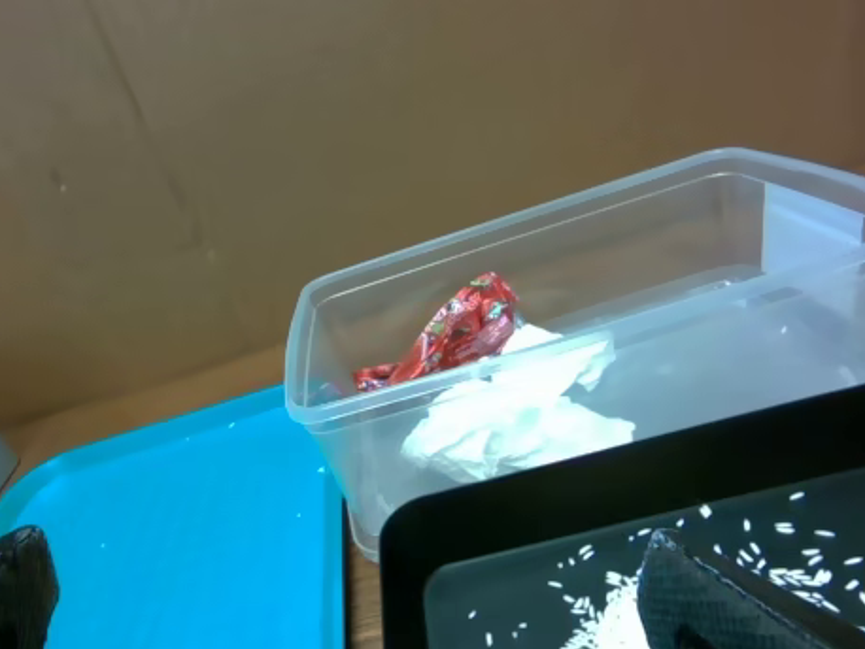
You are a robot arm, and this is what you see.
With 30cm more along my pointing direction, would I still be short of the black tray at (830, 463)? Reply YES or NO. NO.
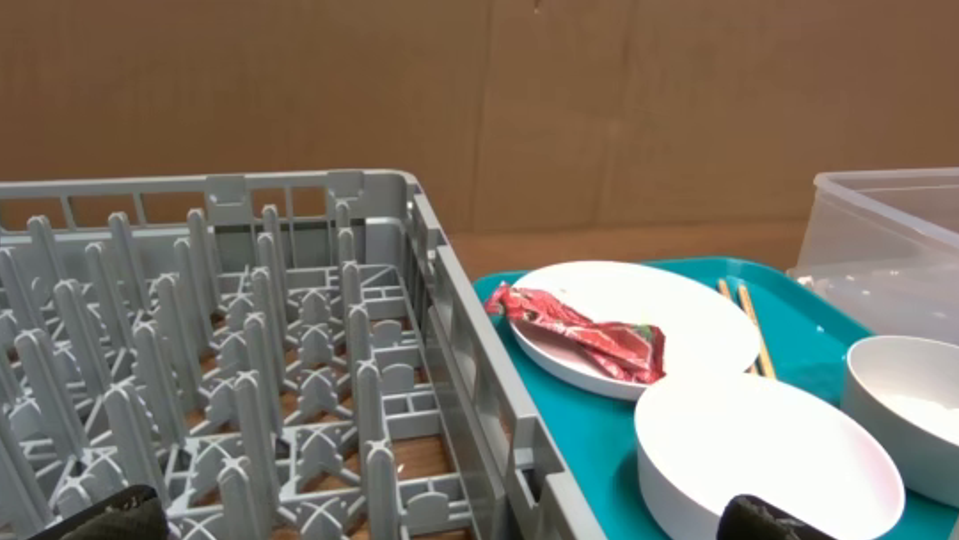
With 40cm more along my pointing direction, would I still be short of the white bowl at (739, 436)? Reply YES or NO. NO.
